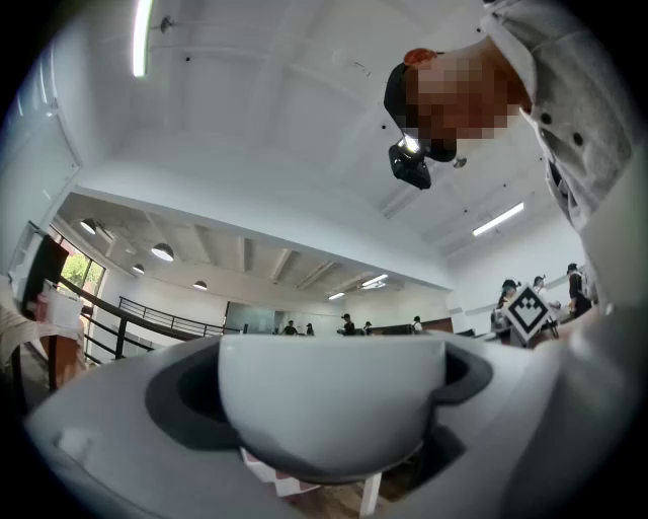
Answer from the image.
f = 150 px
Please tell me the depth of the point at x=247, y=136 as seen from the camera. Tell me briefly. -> The point at x=247, y=136 sits about 2.03 m away.
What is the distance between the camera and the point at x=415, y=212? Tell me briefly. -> I'd estimate 3.14 m.
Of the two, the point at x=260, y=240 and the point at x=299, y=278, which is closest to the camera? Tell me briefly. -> Should be the point at x=260, y=240.
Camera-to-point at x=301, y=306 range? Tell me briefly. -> Around 7.18 m.
